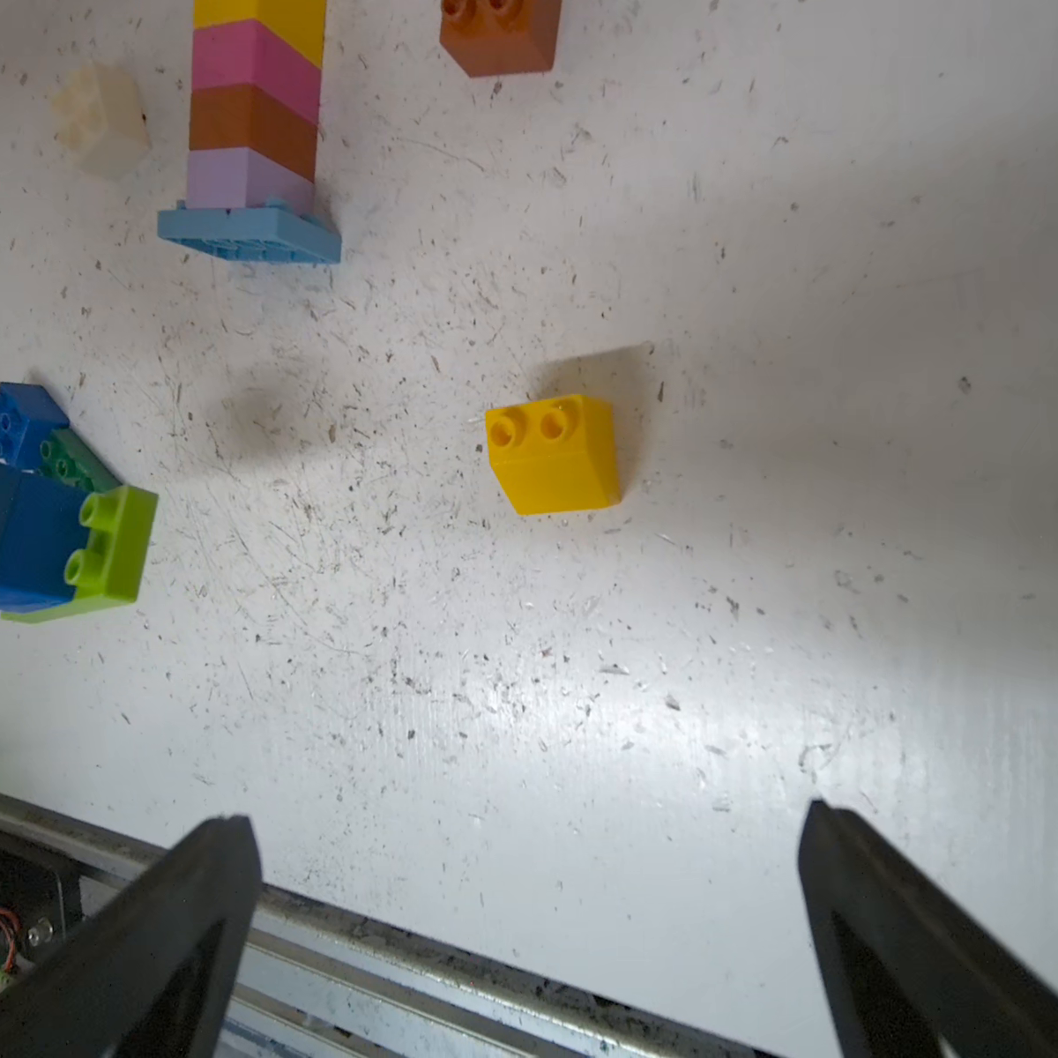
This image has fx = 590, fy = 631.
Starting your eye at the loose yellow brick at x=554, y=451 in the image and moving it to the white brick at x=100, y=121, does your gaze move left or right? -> Left.
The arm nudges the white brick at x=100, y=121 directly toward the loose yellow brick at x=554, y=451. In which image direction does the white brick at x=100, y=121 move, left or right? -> Right.
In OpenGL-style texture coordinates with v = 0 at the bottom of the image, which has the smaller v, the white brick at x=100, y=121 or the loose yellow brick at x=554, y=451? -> The loose yellow brick.
